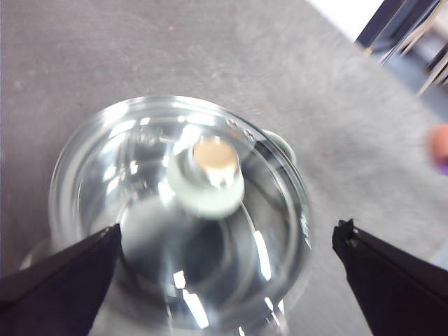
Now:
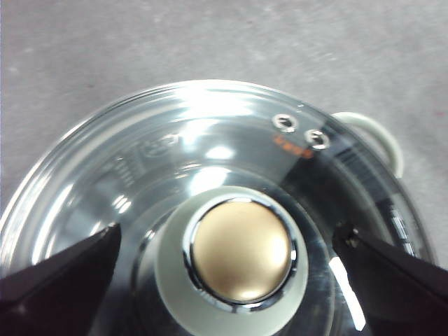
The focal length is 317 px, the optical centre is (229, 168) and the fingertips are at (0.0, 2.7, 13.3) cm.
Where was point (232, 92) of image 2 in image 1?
[199, 106]
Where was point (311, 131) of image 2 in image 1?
[246, 129]
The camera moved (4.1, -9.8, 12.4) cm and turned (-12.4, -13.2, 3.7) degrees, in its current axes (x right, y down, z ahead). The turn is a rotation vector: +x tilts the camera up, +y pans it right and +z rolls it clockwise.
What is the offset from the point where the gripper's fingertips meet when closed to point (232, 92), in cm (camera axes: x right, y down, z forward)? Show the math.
Match in image 1: (199, 106)
Lens distortion: small
With the camera's turn undone = (199, 106) rotated by (12.4, 13.2, -3.7) degrees = (266, 30)
Parallax in y = 30 - 92 = -62 px
Pixels from centre = 30 - 168 = -138 px
Depth = (focal length * move down - pixels from centre * move ahead) / parallax = (317 * (-9.8) - (-138) * 12.4) / (-62) = (-3106.6 - (-1711.2)) / (-62) = -1395.4 / (-62) = 22.5 cm
Right of the camera = (x - centre x) * depth / focal length = (232 - 229) * 22.5 / 317 = 0.2 cm
Down from the camera = (y - centre y) * depth / focal length = (92 - 168) * 22.5 / 317 = -5.4 cm
From the fingertips = (right, down, depth) - fingertips = (0.2, -5.4, 22.5) - (0.0, 2.7, 13.3) = (0.2, -8.1, 9.2) cm
Would closing now pinch that exact spot? no
